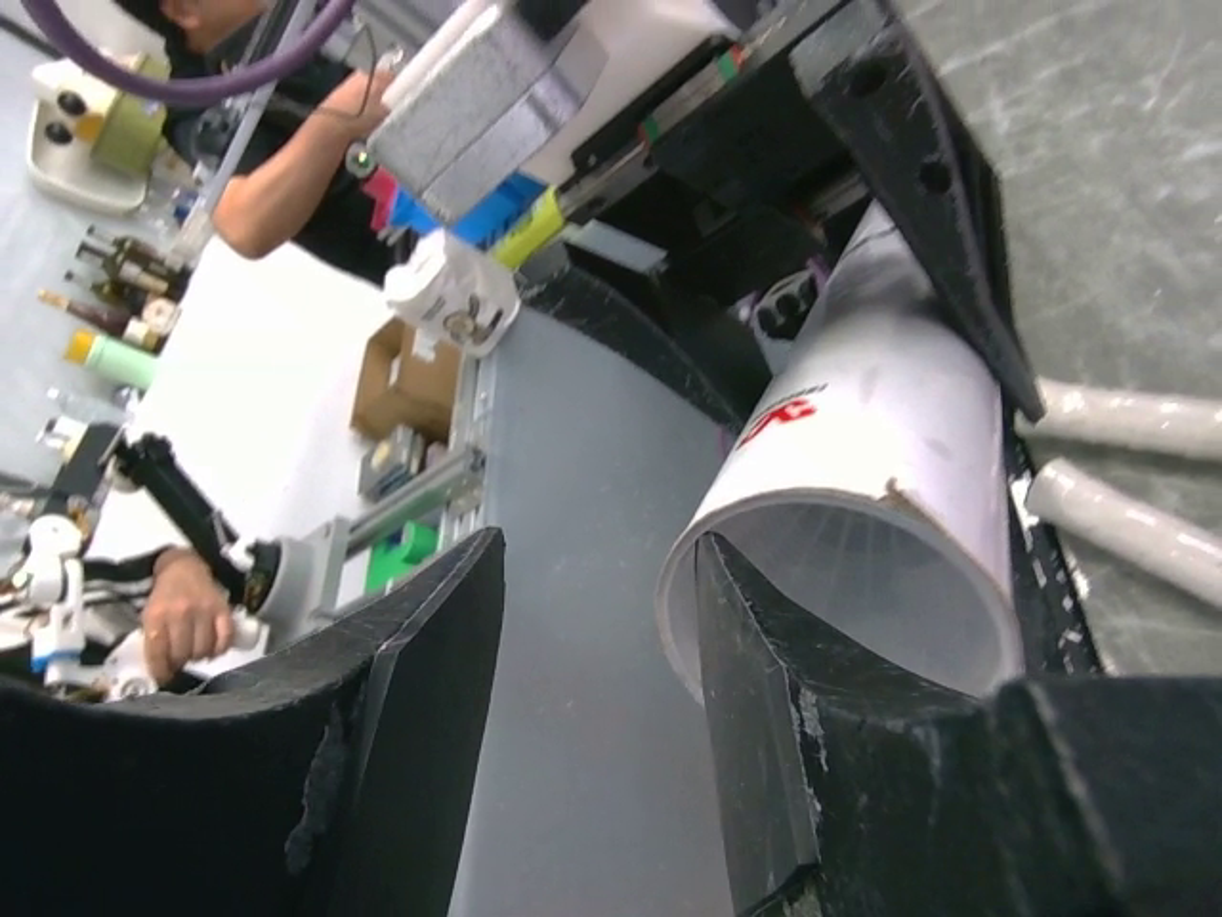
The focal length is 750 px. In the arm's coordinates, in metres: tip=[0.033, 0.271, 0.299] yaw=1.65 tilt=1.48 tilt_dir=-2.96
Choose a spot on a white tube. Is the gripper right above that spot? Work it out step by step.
White tube: at (1177, 553)
Spot straight below the gripper: (1111, 749)
Gap right in the image ≈ 0.054 m
Gap up in the image ≈ 0.068 m
Image right, in the arm's axes = (cos(yaw), sin(yaw)) = (cos(1.65), sin(1.65)) = (-0.079, 0.997)
Image up, in the arm's axes = (-sin(yaw), cos(yaw)) = (-0.997, -0.079)
Move = gap right · image right + gap up · image up = 0.054 · (-0.079, 0.997) + 0.068 · (-0.997, -0.079) = (-0.072, 0.048) m
Target = tip + move = (0.033, 0.271) + (-0.072, 0.048) = (-0.039, 0.319) m
Length of the move = √((-0.072)² + 0.048²) = 0.087 m
Lined up (within 0.02 m)? 0.087 ≥ 0.02, so no
